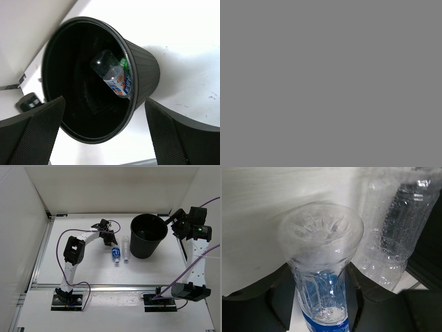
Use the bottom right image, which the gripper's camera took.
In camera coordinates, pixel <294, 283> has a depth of 13.3 centimetres.
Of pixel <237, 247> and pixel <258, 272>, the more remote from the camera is pixel <258, 272>.
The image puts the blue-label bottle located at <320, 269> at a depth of 13.8 centimetres.
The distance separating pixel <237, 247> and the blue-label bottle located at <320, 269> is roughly 6.7 centimetres.
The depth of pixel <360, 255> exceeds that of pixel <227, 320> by 17.7 centimetres.
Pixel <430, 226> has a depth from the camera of 18.5 centimetres.
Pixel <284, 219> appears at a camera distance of 13.4 centimetres.
